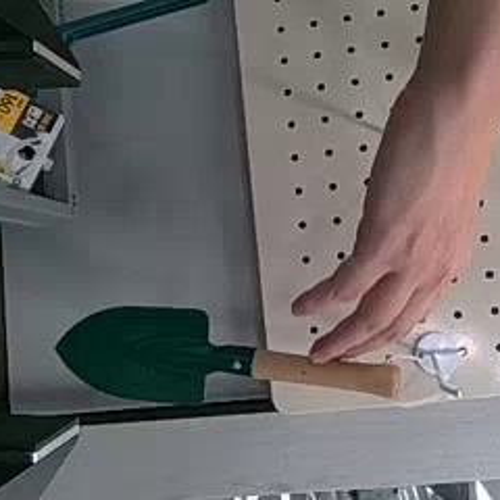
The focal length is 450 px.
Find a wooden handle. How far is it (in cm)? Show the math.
Position in the image: (373, 380)
Edge pixels: (252, 365), (399, 382)
Apparent size = sqrt((399 - 252)^2 + (382 - 365)^2) = 148 px
Actual size ≈ 8.9 cm
Distance from the camera = focal length * actual size / apparent size = 450 * 8.9 / 148 = 27.1 cm
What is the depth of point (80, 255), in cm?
42.6
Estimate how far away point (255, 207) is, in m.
0.38
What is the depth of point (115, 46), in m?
0.44
